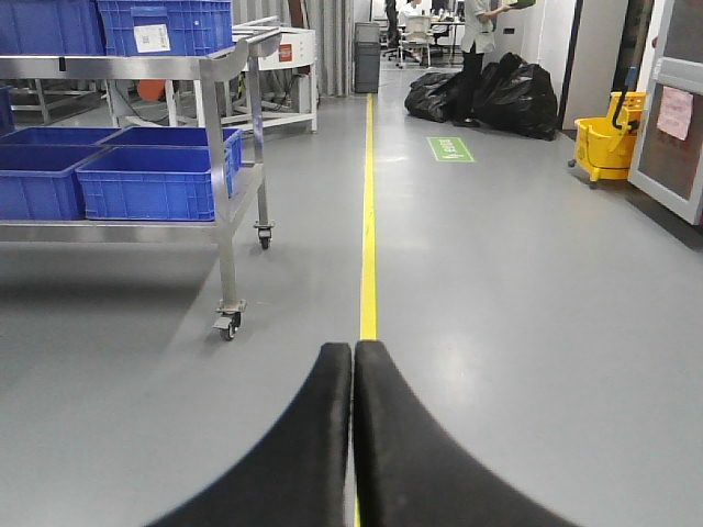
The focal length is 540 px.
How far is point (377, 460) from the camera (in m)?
0.075
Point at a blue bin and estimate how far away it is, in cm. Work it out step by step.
Position in the image: (154, 180)
Opposite edges: (80, 183), (210, 183)
Apparent span = 210 − 80 = 130 px
Physical span ≈ 40.9 cm
Depth = focal length × physical span ÷ apparent span = 540 × 40.9 ÷ 130 = 169.9 cm
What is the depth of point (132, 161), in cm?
199.1
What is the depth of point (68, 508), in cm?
120.3
